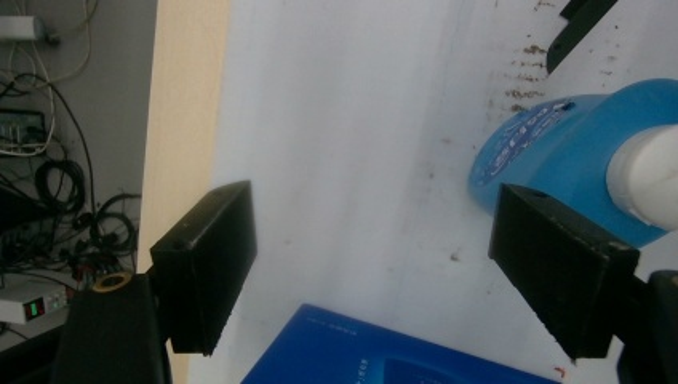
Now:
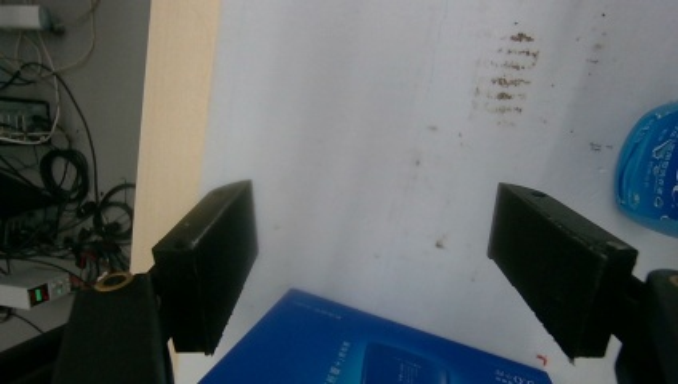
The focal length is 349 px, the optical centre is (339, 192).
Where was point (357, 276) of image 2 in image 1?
[371, 290]
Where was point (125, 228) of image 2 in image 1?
[123, 239]
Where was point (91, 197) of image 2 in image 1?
[88, 208]
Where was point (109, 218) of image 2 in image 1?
[106, 229]
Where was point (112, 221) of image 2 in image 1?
[110, 232]
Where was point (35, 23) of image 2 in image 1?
[30, 33]
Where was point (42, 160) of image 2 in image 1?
[37, 172]
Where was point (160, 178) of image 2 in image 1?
[167, 193]
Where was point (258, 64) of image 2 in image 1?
[268, 78]
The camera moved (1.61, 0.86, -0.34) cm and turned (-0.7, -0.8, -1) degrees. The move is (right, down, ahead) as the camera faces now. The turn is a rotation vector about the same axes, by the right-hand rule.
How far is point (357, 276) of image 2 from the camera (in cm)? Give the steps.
Match in image 1: (371, 290)
Lens distortion: small
With the camera's turn undone = (371, 290) rotated by (0.7, 0.8, 1) degrees = (374, 286)
Shift in x = 374 - 357 = 17 px
Pixels from centre = 374 - 339 = 35 px
Depth = (focal length * move right - pixels from centre * move ahead) / shift = (349 * 1.61 - 35 * (-0.34)) / 17 = (561.89 - (-11.9)) / 17 = 573.79 / 17 = 33.8 cm
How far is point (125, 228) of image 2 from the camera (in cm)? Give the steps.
Match in image 1: (123, 239)
Lens distortion: small
With the camera's turn undone = (123, 239) rotated by (0.7, 0.8, 1) degrees = (129, 231)
Shift in x = 129 - 125 = 4 px, too small to triangulate
Depth by eye ~ 118.4 cm
